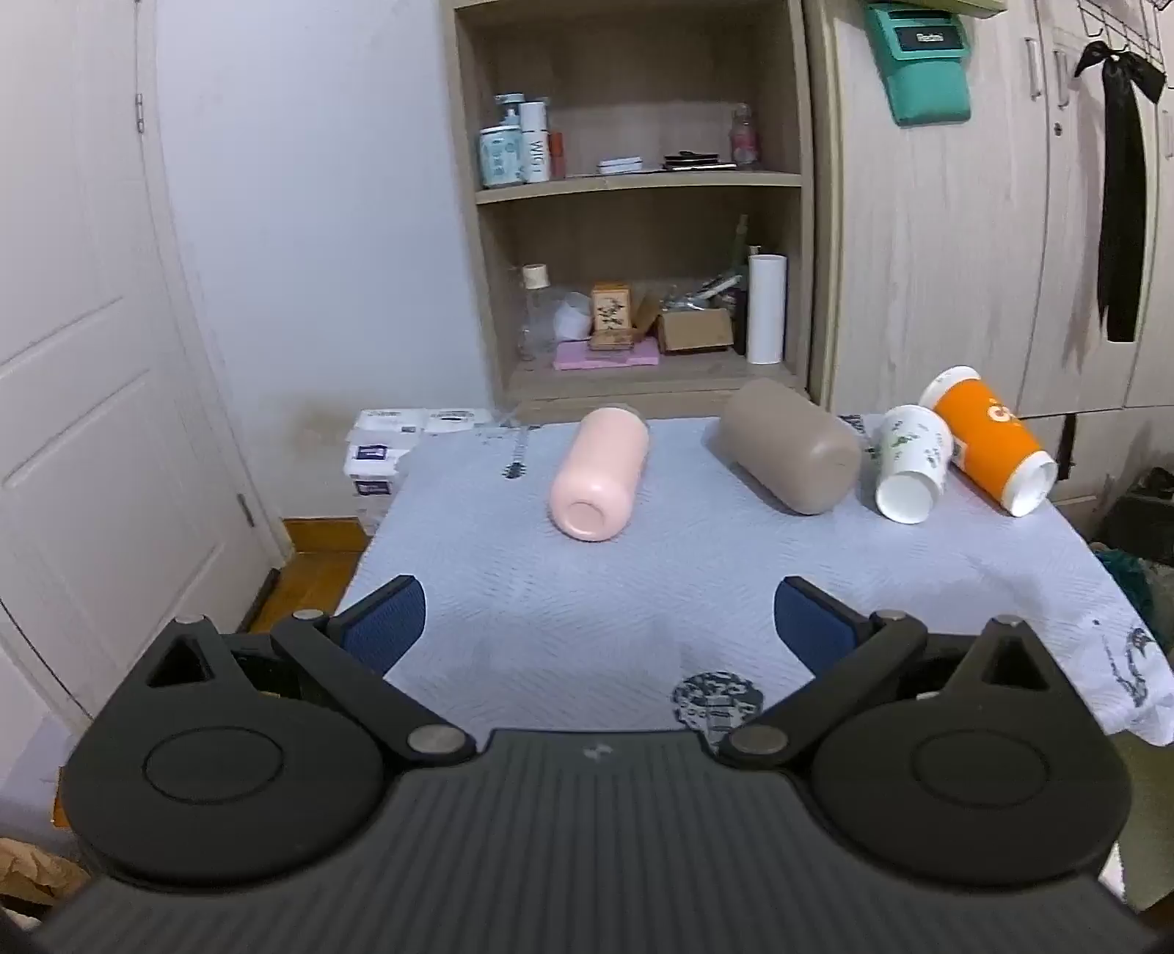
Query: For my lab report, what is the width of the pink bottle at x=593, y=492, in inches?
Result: 2.1
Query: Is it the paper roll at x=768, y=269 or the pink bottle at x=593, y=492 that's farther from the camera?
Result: paper roll
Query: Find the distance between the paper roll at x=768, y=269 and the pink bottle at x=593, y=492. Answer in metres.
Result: 0.575
